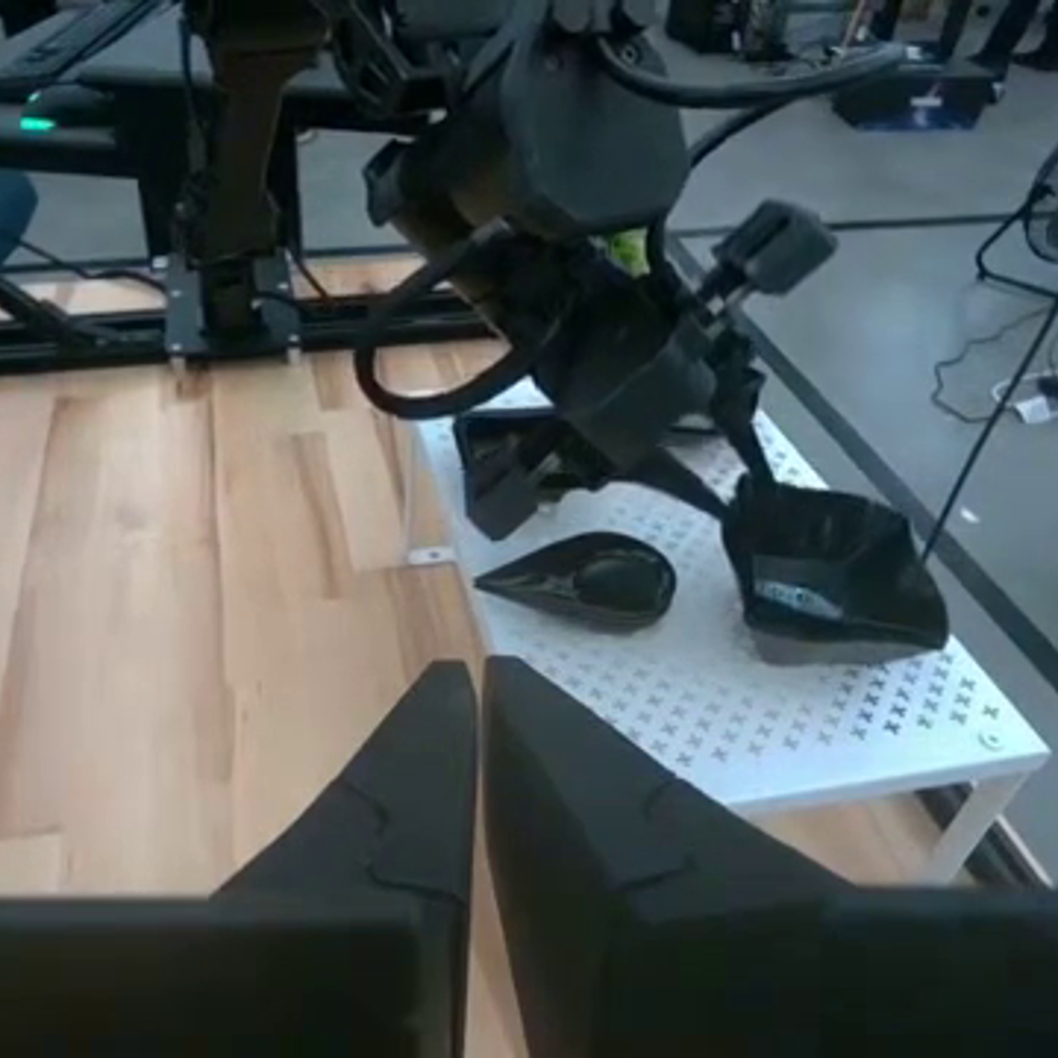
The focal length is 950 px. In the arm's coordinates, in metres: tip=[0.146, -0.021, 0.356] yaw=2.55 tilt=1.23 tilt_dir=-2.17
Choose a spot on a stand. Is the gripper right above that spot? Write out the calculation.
Stand: at (780, 706)
Going straight down, the gripper lands: below the picture
Offset right in the picture ≈ 0.162 m
Offset up in the picture ≈ 0.196 m
Picture right, in the arm's axes = (cos(yaw), sin(yaw)) = (cos(2.55), sin(2.55)) = (-0.830, 0.558)
Picture up, in the arm's axes = (-sin(yaw), cos(yaw)) = (-0.558, -0.830)
Move = offset right × picture right + offset up × picture up = 0.162 × (-0.830, 0.558) + 0.196 × (-0.558, -0.830) = (-0.244, -0.072) m
New position = tip + move = (0.146, -0.021) + (-0.244, -0.072) = (-0.098, -0.093) m
Distance to move = √((-0.244)² + (-0.072)²) = 0.254 m
Lined up (within 0.02 m)? 0.254 ≥ 0.02, so no
